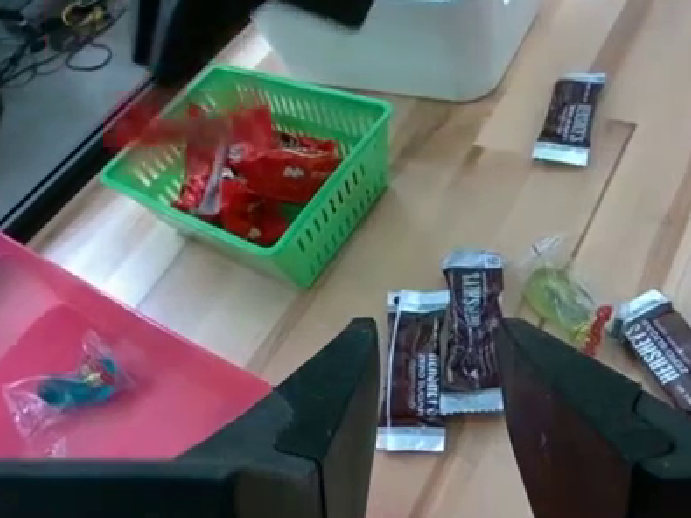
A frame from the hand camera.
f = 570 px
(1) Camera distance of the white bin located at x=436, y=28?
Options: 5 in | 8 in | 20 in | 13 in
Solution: 13 in
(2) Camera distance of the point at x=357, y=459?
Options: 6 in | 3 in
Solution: 3 in
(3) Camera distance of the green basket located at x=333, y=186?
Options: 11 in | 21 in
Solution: 11 in
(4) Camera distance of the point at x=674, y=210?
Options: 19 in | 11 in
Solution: 11 in
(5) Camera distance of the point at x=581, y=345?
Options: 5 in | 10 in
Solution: 10 in
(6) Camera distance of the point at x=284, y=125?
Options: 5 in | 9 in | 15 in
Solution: 15 in
